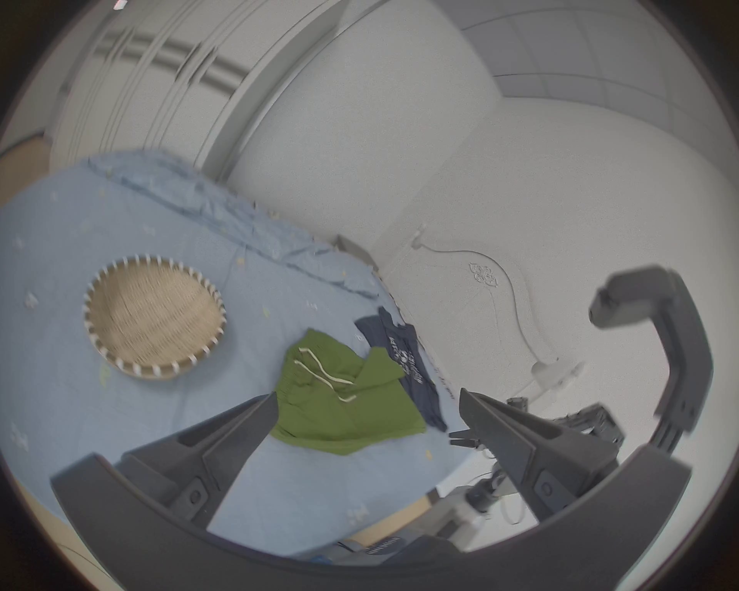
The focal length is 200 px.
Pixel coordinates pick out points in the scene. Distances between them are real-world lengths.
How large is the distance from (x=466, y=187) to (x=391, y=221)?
0.853 m

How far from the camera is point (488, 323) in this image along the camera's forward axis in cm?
94.5

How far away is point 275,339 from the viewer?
49.1 cm

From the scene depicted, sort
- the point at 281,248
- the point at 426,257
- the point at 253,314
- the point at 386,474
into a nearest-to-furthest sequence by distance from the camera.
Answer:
the point at 386,474 → the point at 253,314 → the point at 281,248 → the point at 426,257

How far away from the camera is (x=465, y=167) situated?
148.3 centimetres

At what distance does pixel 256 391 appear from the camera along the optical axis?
351mm

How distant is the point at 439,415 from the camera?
2.249ft

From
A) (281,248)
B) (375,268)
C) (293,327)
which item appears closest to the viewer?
(293,327)

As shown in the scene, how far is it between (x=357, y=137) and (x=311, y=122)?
40.2 cm

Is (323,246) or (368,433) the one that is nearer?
(368,433)

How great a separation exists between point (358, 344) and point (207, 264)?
57.8cm

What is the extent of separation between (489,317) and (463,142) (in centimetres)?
180.1

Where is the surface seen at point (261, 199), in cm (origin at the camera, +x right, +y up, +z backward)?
(-92.0, 82.6, -148.4)

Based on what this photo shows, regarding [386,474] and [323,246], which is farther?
[323,246]

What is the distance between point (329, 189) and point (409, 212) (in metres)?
0.783

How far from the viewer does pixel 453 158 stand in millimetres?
1631

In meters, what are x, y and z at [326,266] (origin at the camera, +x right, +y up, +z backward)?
(-0.212, 0.150, -0.970)

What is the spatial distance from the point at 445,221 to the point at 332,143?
3.727 ft

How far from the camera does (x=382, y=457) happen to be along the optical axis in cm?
41.4

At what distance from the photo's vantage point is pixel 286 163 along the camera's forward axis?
1.385 meters

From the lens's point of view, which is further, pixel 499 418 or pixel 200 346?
pixel 200 346

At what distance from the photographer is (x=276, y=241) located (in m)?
0.801

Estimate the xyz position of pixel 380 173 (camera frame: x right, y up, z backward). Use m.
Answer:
(0.106, 1.148, -1.692)
